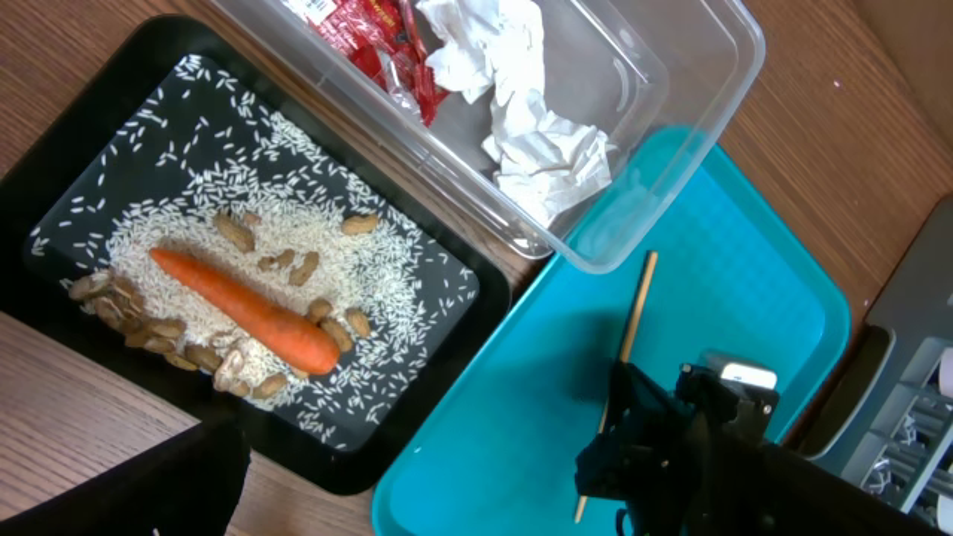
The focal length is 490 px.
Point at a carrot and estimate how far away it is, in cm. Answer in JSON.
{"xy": [292, 337], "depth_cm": 30.7}
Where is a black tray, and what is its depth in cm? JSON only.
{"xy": [170, 37], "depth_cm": 28.2}
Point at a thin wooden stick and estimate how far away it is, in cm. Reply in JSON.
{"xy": [652, 255], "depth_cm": 40.4}
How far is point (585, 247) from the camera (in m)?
0.34
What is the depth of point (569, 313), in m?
0.39
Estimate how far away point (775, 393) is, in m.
0.29
